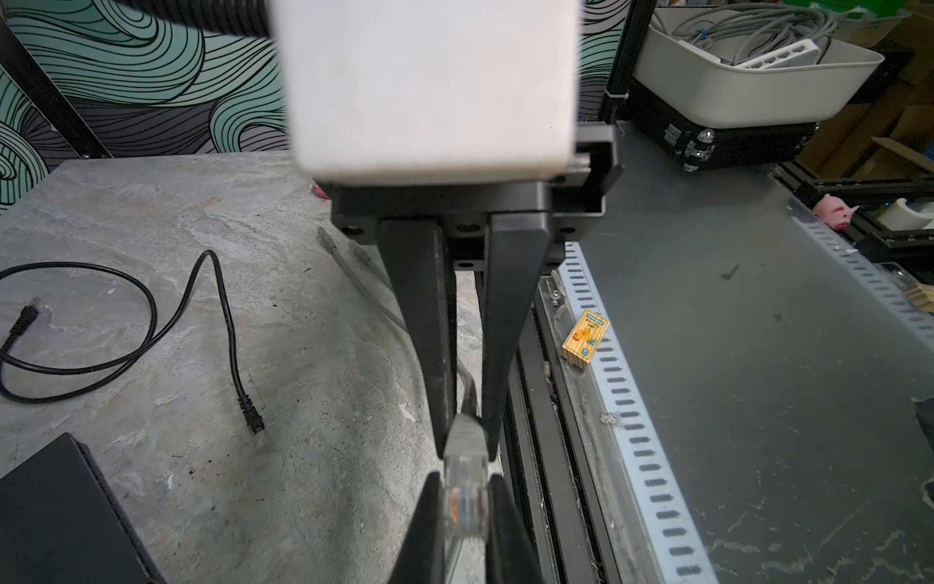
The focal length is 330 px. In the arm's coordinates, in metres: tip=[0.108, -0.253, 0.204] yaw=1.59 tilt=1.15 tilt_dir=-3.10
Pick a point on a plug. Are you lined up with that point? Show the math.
Plug: pixel (465, 498)
Spot straight below the gripper: (457, 489)
Error right in the picture ≈ 0.002 m
Error up in the picture ≈ -0.003 m
Picture right, in the arm's axes = (cos(yaw), sin(yaw)) = (cos(1.59), sin(1.59)) = (-0.019, 1.000)
Picture up, in the arm's axes = (-sin(yaw), cos(yaw)) = (-1.000, -0.019)
Move = error right · picture right + error up · picture up = 0.002 · (-0.019, 1.000) + (-0.003) · (-1.000, -0.019) = (0.003, 0.002) m
New position = tip + move = (0.108, -0.253) + (0.003, 0.002) = (0.111, -0.251) m
Distance to move = √(0.003² + 0.002²) = 0.004 m
Lined up (within 0.02 m)? 0.004 < 0.02, so yes
